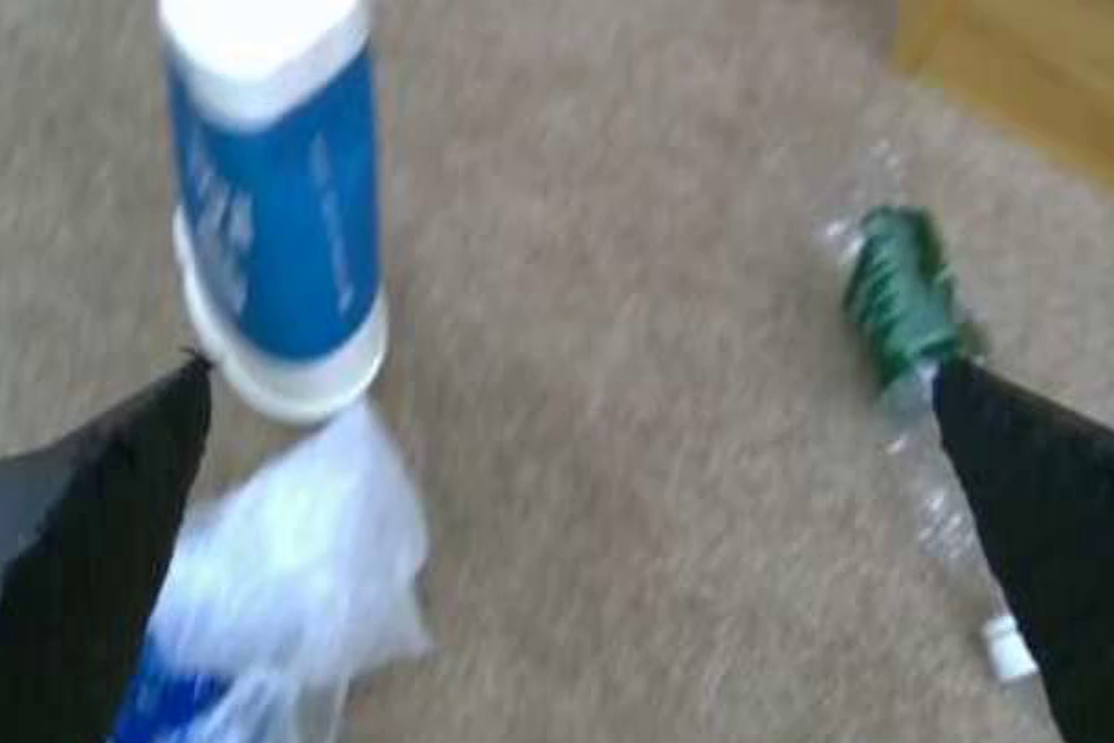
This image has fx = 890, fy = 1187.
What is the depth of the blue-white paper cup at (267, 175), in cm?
30.5
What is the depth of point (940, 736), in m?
0.347
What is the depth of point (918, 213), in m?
0.382
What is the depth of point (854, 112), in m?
0.501
